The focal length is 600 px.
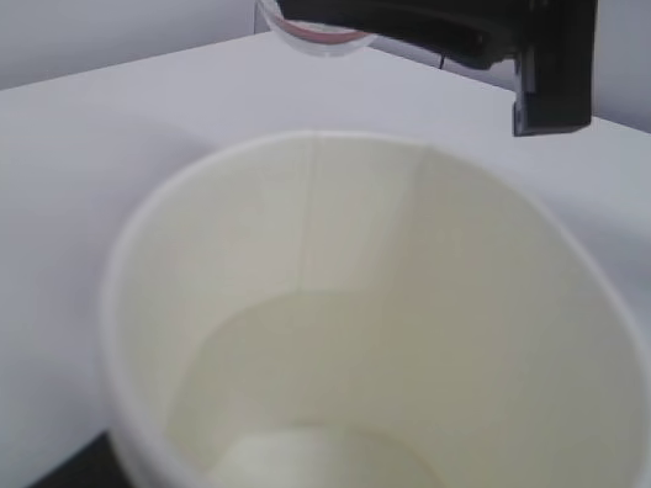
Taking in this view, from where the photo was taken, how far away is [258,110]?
0.449 meters

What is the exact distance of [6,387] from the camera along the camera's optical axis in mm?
202

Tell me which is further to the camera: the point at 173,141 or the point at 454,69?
the point at 454,69

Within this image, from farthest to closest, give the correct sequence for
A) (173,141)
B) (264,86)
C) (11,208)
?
1. (264,86)
2. (173,141)
3. (11,208)

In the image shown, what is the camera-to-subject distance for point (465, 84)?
0.604 metres

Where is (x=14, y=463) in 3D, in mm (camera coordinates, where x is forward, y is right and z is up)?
(179, -90, -64)

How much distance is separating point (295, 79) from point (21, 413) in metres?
0.391

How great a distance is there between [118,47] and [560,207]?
36.7 cm

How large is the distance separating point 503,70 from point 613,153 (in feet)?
0.578

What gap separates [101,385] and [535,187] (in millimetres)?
310

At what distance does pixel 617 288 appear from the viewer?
0.317 meters

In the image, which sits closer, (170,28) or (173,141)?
(173,141)

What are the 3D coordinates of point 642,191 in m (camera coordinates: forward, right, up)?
(0.436, 0.227, 0.038)

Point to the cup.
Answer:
[374, 348]

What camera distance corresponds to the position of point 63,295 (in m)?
0.244

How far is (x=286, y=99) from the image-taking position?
480 mm

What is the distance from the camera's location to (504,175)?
421 mm

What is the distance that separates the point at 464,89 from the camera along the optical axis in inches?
23.08
